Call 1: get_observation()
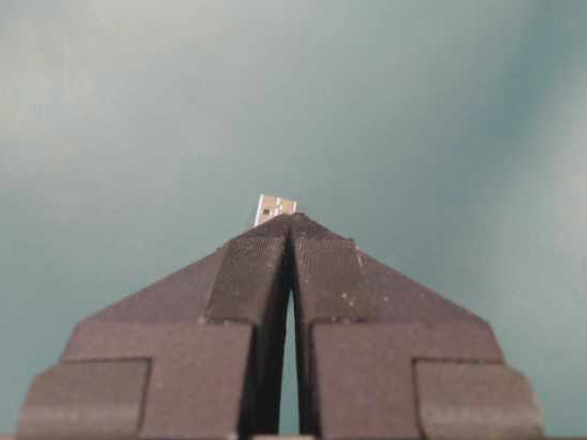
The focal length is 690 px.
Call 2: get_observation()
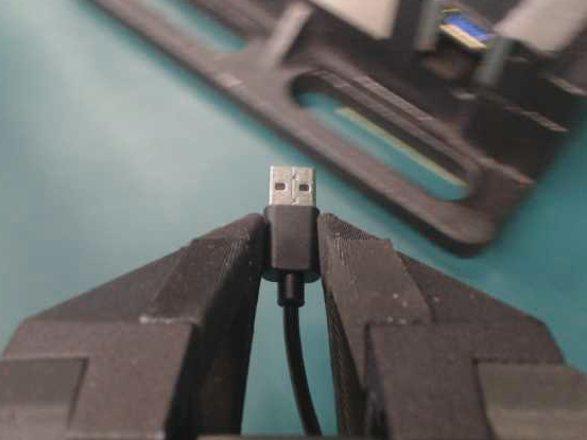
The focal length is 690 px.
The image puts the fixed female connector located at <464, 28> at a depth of 0.194 m.
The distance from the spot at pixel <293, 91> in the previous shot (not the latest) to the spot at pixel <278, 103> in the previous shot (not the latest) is 0.008 m.
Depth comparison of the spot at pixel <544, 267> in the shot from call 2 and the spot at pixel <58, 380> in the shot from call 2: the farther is the spot at pixel <544, 267> in the shot from call 2.
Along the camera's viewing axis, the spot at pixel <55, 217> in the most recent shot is 0.208 m out.
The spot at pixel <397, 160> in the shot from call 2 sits 0.228 m from the camera.
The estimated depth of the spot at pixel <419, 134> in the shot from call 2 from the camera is 0.226 m.
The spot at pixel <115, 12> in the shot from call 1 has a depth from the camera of 0.261 m.
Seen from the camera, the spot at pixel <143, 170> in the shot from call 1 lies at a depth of 0.220 m.
